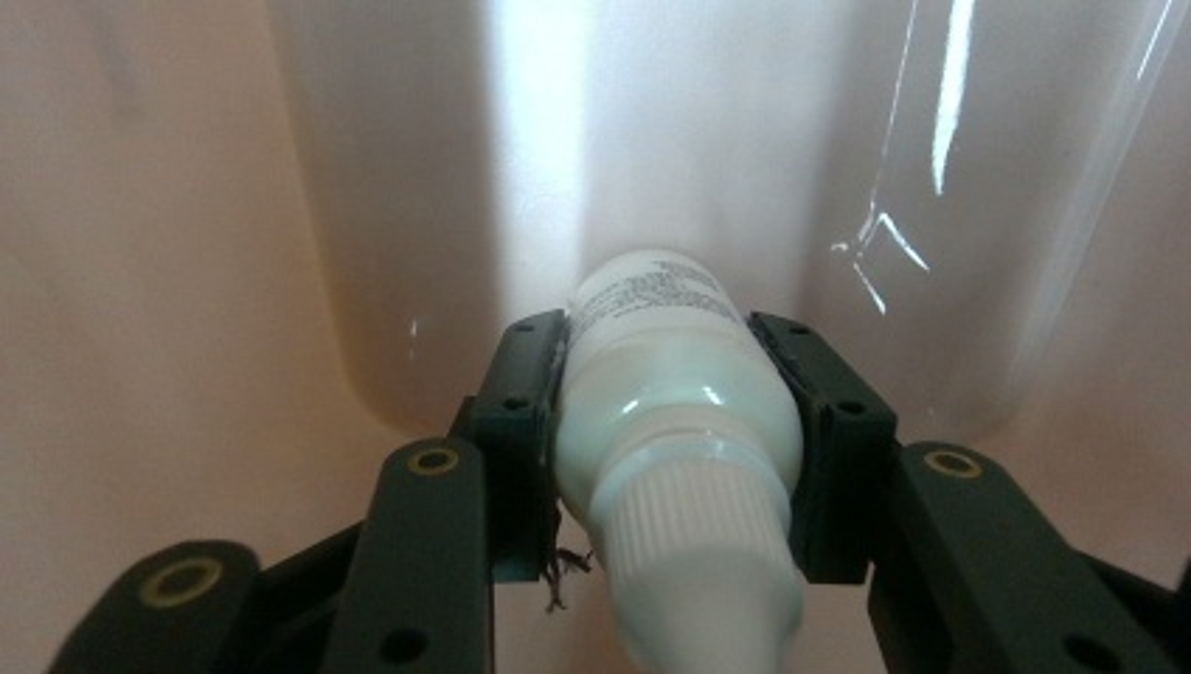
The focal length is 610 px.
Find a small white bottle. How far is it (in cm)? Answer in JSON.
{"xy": [681, 428], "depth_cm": 6.9}
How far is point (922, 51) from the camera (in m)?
0.097
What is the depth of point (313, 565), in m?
0.065
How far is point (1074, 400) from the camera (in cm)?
12.0
